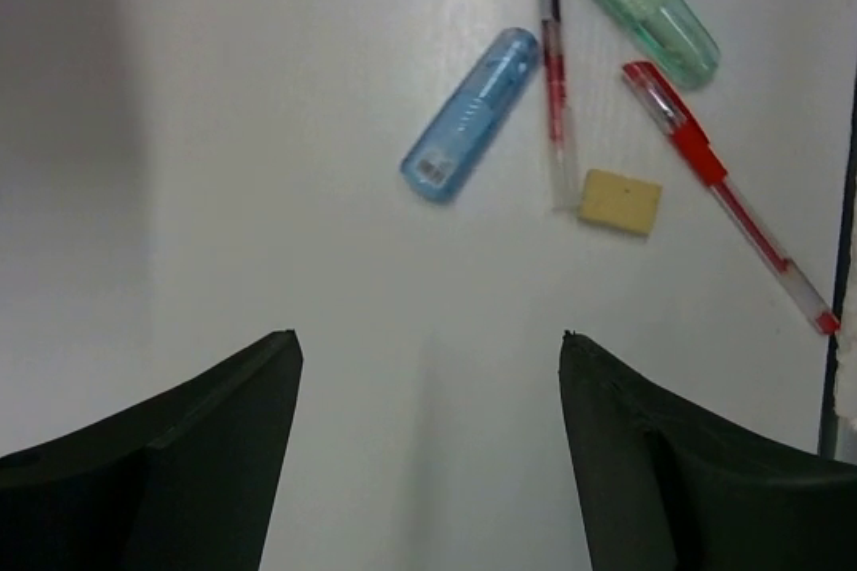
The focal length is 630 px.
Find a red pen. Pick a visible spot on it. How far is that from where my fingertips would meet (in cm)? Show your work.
Where the fingertips would meet: at (423, 349), depth ≈ 14.9 cm
Red pen: at (649, 86), depth ≈ 27.5 cm
Ahead = object depth − fingertip depth = 27.5 − 14.9 = 12.6 cm
Right of the fingertips ≈ 9.4 cm
Down from the fingertips ≈ -10.0 cm
Distance = √(ahead² + right² + down²) = √(12.6² + 9.4² + (-10.0)²) = 18.6 cm
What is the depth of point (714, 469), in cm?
6.9
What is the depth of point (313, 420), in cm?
30.9
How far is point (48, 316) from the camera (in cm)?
32.2
